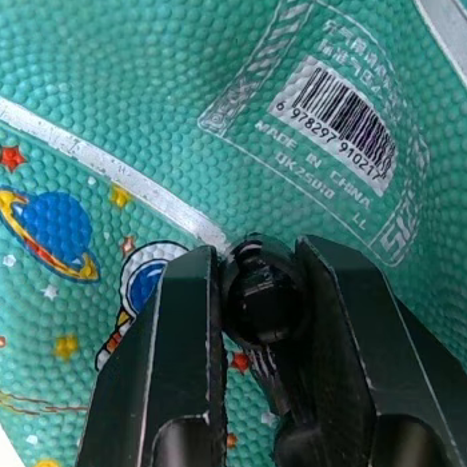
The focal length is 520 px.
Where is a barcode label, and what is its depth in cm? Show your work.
Location: (316, 103)
Opposite edges: (288, 81), (395, 161)
Apparent size = sqrt((395 - 288)^2 + (161 - 81)^2) = 134 px
Physical size ≈ 2.6 cm
Distance = focal length * physical size / apparent size = 520 * 2.6 / 134 = 10.1 cm
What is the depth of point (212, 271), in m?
0.090
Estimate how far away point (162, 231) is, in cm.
10.6
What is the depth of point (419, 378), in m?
0.063
